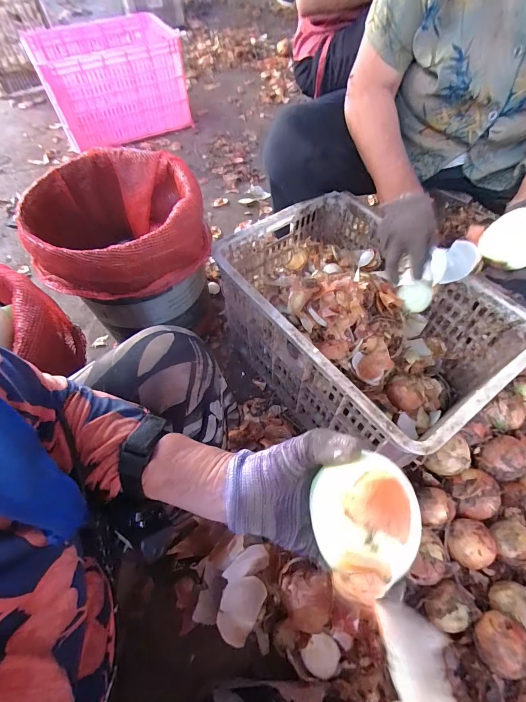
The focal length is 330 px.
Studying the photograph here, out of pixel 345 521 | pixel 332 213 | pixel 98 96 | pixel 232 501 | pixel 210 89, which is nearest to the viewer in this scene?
pixel 345 521

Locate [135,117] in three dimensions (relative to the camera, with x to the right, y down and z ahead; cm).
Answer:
(-51.2, -93.3, 132.6)

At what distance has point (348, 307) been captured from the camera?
0.63 m

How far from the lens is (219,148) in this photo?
1426mm

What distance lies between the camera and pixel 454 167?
0.67 metres

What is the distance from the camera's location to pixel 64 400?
29.8 centimetres

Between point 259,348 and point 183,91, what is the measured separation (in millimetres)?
1208

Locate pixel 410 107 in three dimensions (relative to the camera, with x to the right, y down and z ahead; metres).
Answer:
(0.273, -0.451, 0.617)

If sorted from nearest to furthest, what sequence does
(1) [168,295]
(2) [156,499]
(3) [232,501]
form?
1. (3) [232,501]
2. (2) [156,499]
3. (1) [168,295]

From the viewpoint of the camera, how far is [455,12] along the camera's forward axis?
51.1 centimetres

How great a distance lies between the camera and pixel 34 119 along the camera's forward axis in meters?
1.46

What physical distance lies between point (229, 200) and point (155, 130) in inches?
20.82

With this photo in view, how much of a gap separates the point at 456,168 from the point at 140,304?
69.5cm

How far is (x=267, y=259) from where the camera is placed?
2.532 ft

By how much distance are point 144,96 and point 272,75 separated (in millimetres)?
732

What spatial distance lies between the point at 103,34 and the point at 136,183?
1.14 meters

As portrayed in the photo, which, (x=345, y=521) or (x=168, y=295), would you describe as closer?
(x=345, y=521)

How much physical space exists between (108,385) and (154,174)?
1.751ft

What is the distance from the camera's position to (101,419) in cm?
29.6

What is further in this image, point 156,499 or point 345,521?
point 156,499

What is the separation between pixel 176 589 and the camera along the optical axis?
0.59m

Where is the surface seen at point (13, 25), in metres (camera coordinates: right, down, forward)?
(-1.140, -1.485, 1.521)

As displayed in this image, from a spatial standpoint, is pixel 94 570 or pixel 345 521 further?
pixel 94 570
